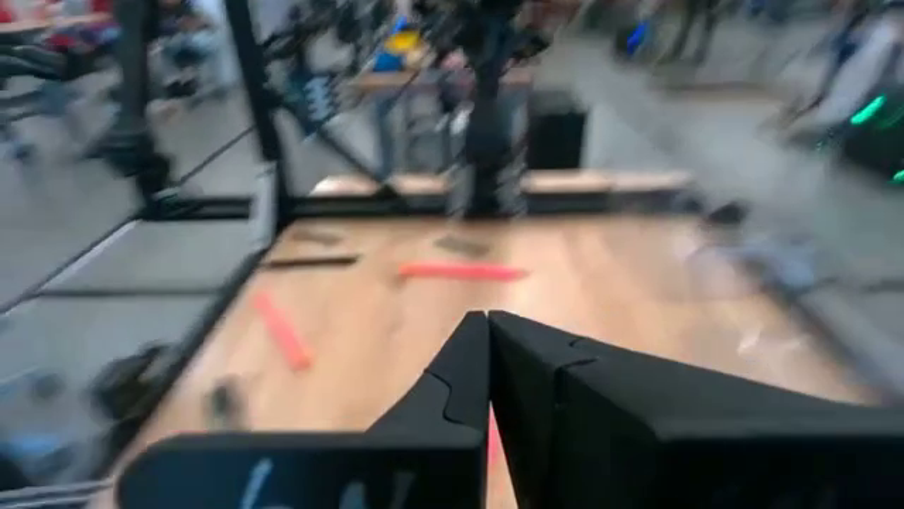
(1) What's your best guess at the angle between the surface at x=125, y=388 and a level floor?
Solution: ~84°
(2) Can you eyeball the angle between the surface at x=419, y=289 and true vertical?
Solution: ~90°
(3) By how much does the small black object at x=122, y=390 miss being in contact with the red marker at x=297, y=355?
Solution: ~106 millimetres
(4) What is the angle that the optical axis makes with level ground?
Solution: ~32°
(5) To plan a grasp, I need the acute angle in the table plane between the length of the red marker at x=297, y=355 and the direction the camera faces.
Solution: ~36°
